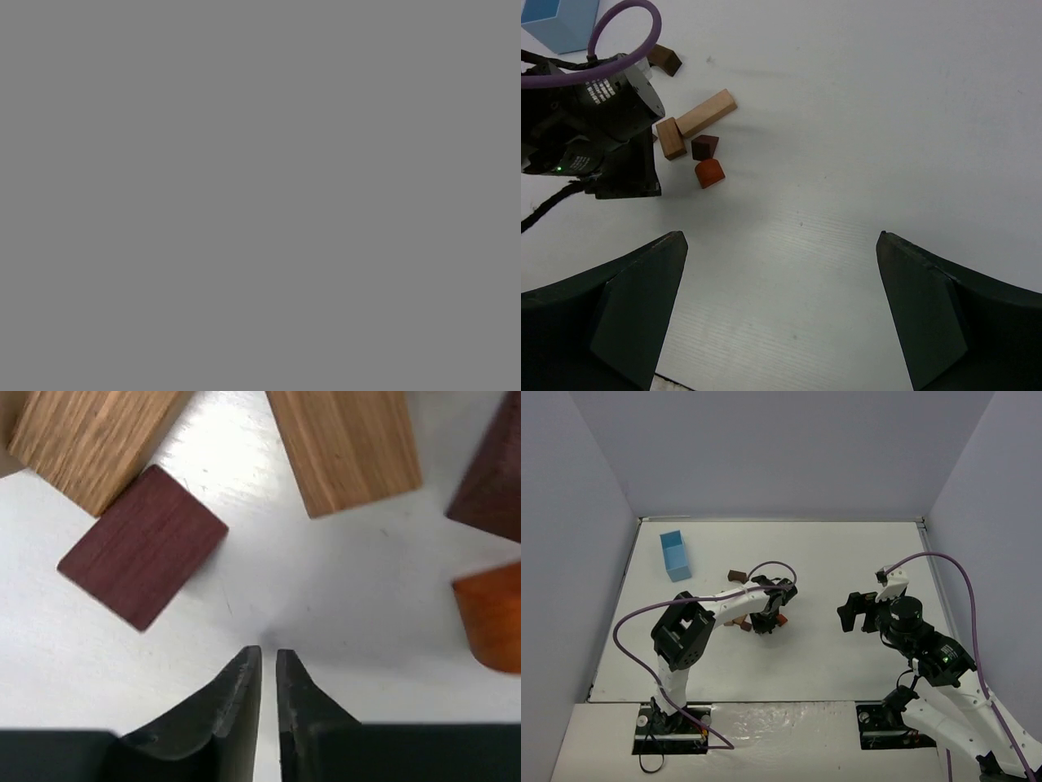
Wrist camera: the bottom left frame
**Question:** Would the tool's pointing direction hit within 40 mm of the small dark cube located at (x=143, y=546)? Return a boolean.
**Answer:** False

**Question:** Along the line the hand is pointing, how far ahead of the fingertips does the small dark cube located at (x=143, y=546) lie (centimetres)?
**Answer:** 1.3 cm

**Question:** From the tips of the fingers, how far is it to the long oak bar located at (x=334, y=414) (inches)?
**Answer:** 3.2 in

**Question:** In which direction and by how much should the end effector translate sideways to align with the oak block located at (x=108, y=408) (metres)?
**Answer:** 0.038 m left

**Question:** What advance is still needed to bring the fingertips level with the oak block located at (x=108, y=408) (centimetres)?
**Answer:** 2.5 cm

